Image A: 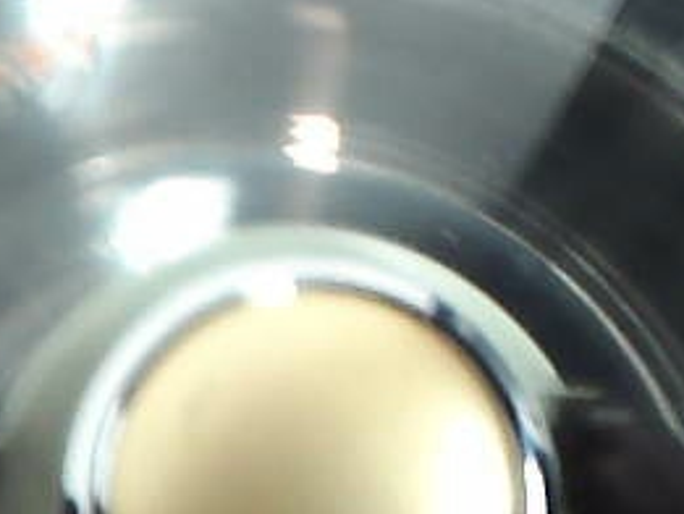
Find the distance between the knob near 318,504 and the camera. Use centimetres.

11.0

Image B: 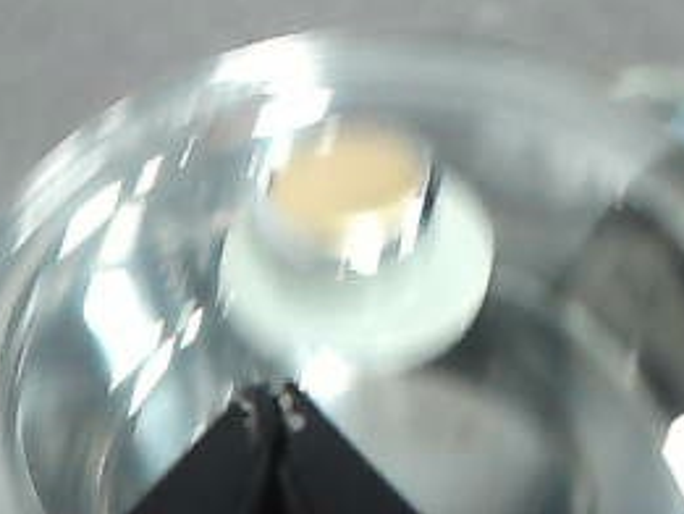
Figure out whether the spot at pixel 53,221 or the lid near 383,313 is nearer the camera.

lid near 383,313

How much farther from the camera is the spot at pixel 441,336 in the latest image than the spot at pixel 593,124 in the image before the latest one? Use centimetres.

7.4

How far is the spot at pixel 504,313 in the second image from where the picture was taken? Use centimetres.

42.2

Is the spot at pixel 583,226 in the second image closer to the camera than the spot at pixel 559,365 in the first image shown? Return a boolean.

false

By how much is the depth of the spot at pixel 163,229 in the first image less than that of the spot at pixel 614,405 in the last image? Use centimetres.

18.3

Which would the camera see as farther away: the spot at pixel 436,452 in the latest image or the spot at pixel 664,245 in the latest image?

spot at pixel 436,452 in the latest image

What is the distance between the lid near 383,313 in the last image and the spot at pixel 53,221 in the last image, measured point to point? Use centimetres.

13.4

